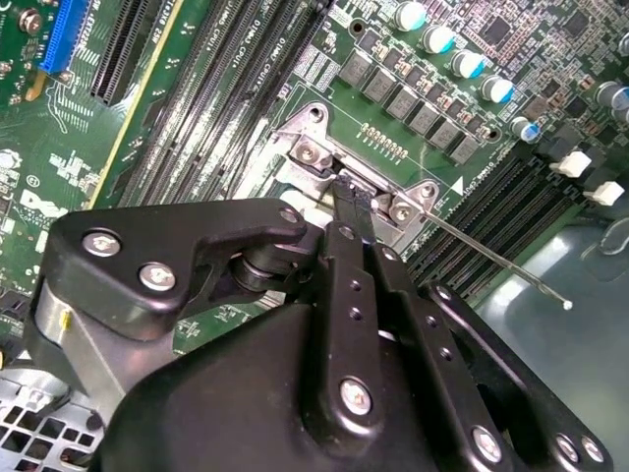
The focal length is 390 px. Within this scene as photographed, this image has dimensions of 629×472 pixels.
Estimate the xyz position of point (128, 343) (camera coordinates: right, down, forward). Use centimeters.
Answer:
(-3.2, 1.9, 6.7)

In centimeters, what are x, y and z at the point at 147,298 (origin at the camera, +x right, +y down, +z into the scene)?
(-2.7, 1.1, 6.4)

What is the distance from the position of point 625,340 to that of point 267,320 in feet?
0.432

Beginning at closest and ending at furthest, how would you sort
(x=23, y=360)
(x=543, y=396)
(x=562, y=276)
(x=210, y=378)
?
(x=210, y=378) < (x=543, y=396) < (x=562, y=276) < (x=23, y=360)

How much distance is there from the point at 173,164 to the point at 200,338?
0.097m

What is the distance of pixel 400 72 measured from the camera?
13.8 cm

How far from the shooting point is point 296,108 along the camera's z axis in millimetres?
145

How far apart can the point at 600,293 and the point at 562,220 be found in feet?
0.114

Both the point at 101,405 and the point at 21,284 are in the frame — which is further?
the point at 21,284

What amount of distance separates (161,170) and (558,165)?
0.151m

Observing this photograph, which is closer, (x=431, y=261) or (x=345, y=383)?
(x=345, y=383)

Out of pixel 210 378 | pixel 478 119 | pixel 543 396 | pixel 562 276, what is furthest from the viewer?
pixel 562 276

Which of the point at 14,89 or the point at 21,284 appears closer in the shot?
the point at 14,89

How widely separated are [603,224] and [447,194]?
6.5 cm

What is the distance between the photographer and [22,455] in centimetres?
22.5

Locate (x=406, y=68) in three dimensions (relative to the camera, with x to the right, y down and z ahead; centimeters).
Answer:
(3.3, -5.9, 13.7)

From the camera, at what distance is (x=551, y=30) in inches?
5.20

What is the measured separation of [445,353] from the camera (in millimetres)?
85

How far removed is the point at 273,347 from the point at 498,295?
0.149 meters

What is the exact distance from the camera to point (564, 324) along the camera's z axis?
0.156m

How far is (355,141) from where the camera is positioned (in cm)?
15.1

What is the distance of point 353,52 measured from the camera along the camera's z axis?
0.134m

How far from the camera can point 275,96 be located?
14.2cm
